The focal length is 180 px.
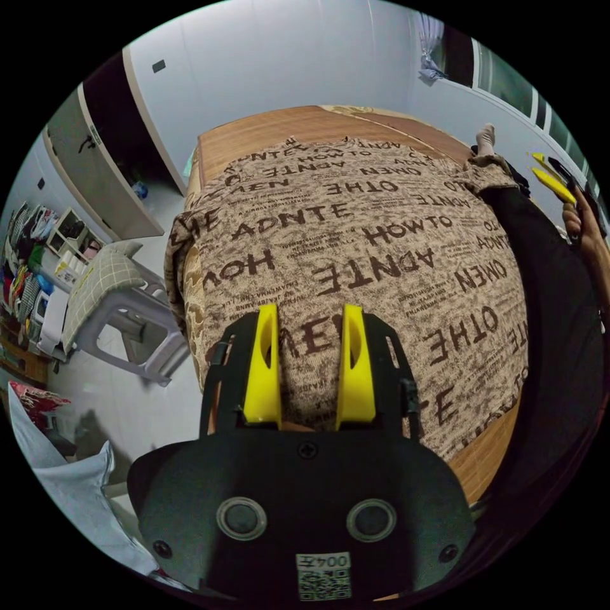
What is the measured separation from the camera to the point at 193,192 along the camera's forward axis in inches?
14.22

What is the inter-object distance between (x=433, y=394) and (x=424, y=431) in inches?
1.58

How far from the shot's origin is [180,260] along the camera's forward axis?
10.92 inches

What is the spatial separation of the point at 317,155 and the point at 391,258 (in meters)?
0.368

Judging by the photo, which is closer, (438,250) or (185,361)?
(438,250)

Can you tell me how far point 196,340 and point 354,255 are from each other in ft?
0.811

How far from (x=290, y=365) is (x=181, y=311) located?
0.358m

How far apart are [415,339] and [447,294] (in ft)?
0.301

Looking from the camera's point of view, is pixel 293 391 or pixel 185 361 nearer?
pixel 293 391

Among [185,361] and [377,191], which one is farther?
[185,361]

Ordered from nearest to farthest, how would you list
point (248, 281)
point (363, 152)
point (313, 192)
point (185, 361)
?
1. point (248, 281)
2. point (313, 192)
3. point (363, 152)
4. point (185, 361)

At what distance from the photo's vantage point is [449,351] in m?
0.173

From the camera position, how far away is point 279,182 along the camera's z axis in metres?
0.310

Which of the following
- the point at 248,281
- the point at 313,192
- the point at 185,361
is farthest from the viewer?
the point at 185,361

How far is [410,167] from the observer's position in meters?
0.344

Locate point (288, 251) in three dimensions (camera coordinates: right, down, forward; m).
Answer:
(-0.028, -0.079, 0.234)

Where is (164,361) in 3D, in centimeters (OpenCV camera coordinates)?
(-75.2, 26.7, 73.6)

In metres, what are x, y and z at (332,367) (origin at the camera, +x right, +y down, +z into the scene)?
(0.022, 0.055, 0.166)

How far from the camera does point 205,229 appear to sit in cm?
25.8

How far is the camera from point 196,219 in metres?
0.244

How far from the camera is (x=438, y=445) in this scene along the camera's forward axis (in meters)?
0.129

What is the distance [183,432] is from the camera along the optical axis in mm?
722

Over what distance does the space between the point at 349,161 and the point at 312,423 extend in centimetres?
53.1
